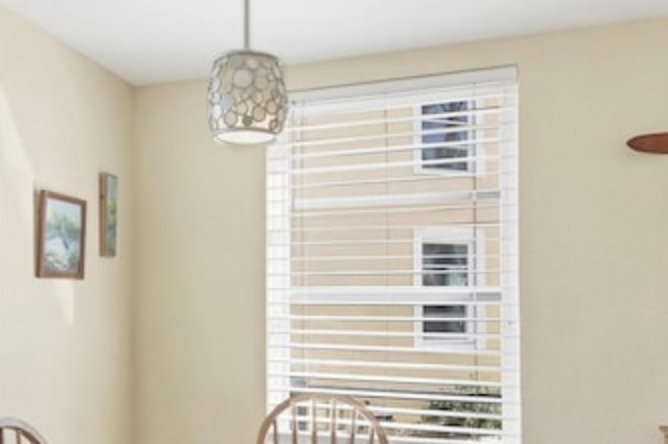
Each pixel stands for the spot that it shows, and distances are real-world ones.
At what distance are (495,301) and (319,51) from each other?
4.00 ft

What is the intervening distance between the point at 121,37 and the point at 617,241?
1979 mm

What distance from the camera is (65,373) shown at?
234 centimetres

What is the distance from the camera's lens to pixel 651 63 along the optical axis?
252 centimetres

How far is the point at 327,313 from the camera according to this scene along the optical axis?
9.09 ft

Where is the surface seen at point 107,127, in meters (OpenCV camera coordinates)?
(-0.99, -0.41, 2.76)

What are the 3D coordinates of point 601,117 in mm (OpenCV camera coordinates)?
(951, -366, 2534)

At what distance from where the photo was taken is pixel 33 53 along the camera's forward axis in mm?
2285

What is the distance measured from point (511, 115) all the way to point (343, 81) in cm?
68

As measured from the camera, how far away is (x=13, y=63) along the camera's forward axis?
2172 millimetres

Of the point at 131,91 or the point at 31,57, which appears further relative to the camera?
the point at 131,91

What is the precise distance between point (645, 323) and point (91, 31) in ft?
7.45

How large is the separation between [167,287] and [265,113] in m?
1.52

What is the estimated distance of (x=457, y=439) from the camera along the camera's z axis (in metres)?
2.61

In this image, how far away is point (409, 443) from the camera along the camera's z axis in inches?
102

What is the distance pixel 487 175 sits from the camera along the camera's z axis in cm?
268

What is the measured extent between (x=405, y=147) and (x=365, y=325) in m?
0.76

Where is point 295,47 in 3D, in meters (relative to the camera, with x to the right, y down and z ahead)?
(-0.17, -0.68, 2.63)

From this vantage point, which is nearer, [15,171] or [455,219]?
[15,171]

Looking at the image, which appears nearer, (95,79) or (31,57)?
(31,57)

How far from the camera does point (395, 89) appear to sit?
2.74m
